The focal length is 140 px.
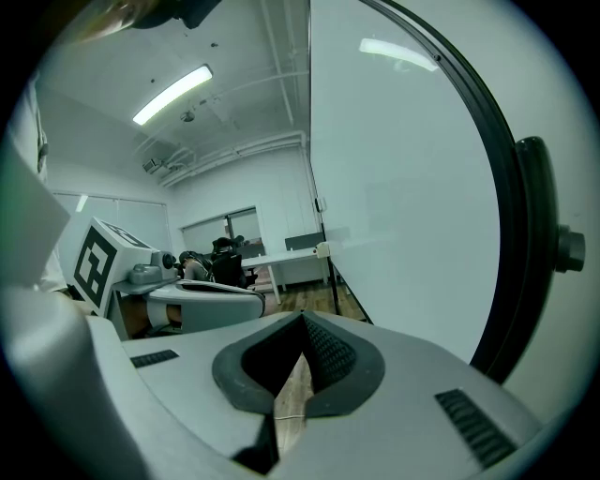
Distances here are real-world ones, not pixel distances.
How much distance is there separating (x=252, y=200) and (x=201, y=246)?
1.708 meters

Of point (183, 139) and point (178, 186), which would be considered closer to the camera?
point (183, 139)

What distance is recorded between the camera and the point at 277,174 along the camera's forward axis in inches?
103.24

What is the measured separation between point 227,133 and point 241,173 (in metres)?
1.005

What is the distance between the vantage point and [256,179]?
104.75 inches

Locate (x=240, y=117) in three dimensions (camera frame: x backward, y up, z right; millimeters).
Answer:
(-2163, 2409, -1194)

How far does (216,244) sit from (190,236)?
1.800m

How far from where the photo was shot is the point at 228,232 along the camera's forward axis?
2.879 m

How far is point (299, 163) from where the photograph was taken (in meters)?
2.580

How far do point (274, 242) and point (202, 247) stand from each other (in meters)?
1.815

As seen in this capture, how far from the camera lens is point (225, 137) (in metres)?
2.505

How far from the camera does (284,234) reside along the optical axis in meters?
2.684

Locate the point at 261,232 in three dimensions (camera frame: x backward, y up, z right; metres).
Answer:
(-2.723, 0.127, -0.782)

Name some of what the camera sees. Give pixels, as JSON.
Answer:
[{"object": "knob", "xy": [566, 248]}]

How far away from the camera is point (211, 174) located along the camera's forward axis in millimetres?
2722

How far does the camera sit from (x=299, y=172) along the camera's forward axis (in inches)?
101.96
